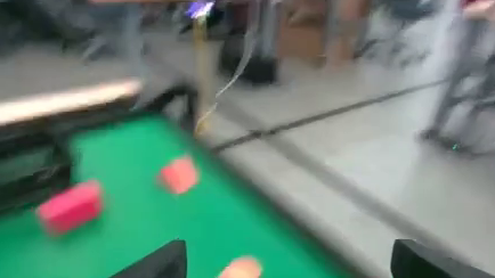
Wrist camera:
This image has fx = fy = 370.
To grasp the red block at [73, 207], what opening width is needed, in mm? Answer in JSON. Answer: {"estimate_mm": 41}
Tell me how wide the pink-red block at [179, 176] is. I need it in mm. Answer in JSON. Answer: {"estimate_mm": 49}
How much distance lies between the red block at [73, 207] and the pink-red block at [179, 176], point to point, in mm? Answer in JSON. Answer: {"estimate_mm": 140}
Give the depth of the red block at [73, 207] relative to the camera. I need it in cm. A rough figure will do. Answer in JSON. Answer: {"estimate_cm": 43}
